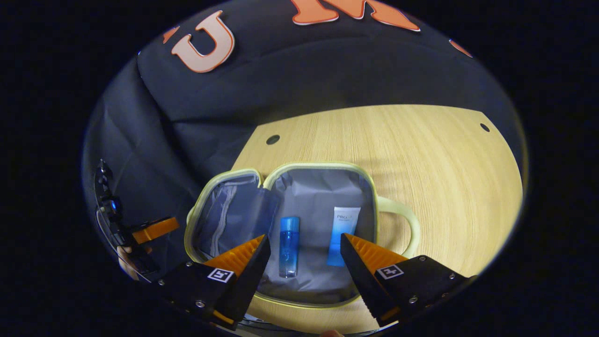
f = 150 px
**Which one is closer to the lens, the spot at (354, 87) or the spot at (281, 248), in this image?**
the spot at (281, 248)

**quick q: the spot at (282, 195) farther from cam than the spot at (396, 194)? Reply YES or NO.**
YES

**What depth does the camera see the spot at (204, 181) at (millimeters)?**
649 mm

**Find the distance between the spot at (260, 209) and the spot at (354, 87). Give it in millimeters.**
459 mm

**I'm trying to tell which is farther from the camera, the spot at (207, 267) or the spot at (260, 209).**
the spot at (260, 209)

